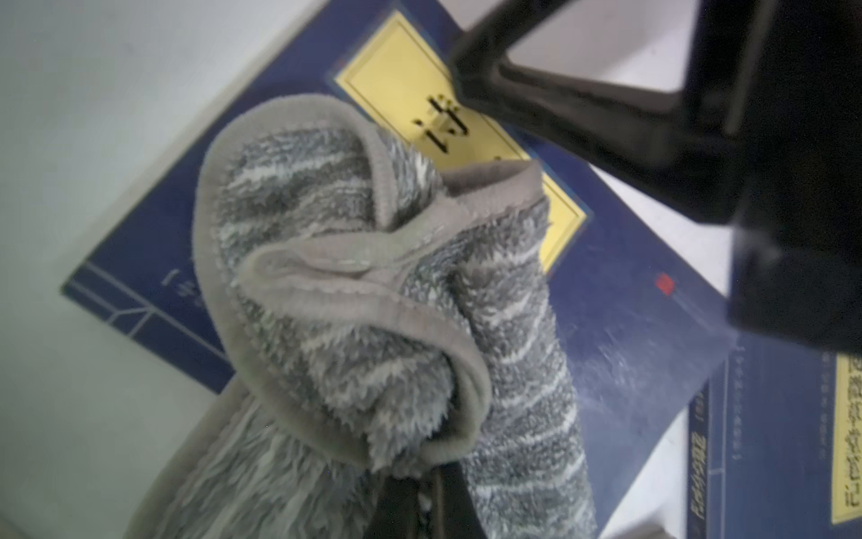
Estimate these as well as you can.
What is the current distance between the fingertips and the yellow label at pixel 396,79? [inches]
The separation between the fingertips and the yellow label at pixel 396,79 measures 4 inches.
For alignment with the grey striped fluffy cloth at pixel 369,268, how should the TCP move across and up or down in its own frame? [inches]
To point right at the grey striped fluffy cloth at pixel 369,268, I need to shift 1 inch left and 2 inches up.
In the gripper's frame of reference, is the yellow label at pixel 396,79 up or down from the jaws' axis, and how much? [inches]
The up/down move of the end effector in its own frame that lines it up with the yellow label at pixel 396,79 is 4 inches up.
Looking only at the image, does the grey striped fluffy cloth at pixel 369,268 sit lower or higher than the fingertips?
The grey striped fluffy cloth at pixel 369,268 is higher in the image.
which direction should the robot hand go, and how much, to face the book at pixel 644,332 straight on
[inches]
To line the gripper up with the book at pixel 644,332, it should move 4 inches right and 0 inches up.
